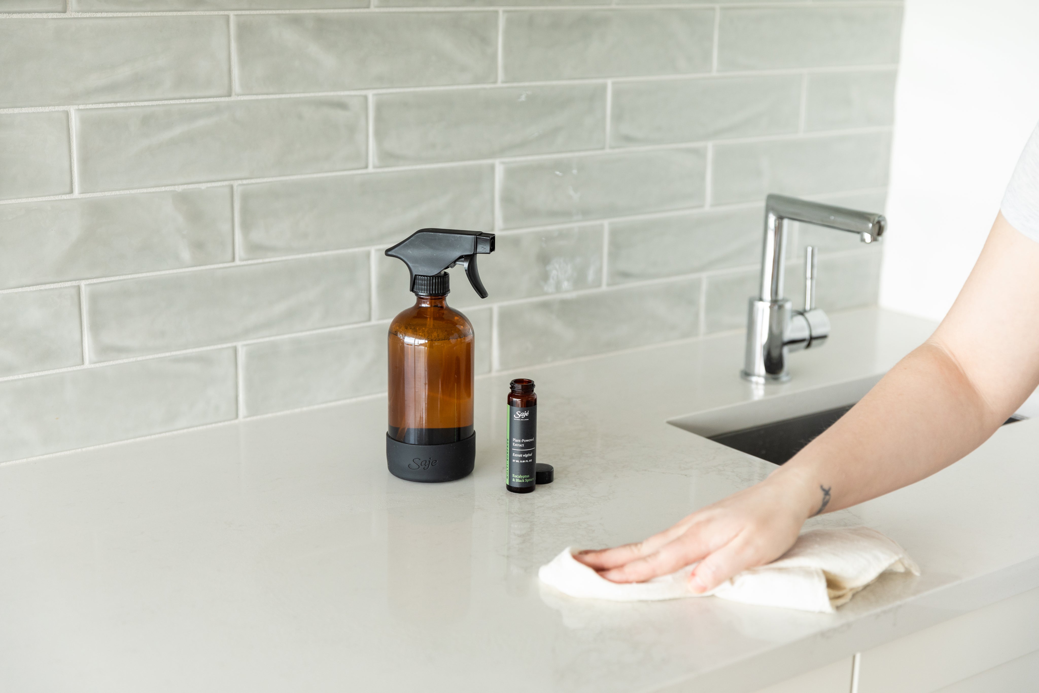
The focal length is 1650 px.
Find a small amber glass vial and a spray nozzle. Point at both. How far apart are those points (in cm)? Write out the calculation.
Small amber glass vial: pixel (521, 436), depth ≈ 138.7 cm
Spray nozzle: pixel (442, 257), depth ≈ 138.6 cm
Difference across the image ≈ 16.5 cm
Depth difference = 138.7 - 138.6 = 0.1 cm
Total distance = √(difference across the image² + depth difference²) = √(16.5² + 0.1²) = 16.5 cm
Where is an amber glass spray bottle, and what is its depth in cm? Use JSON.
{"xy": [432, 361], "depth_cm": 140.0}
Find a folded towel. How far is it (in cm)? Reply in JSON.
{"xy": [765, 586], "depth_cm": 121.1}
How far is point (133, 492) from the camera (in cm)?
140.9
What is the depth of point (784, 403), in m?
1.710
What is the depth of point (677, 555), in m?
1.201
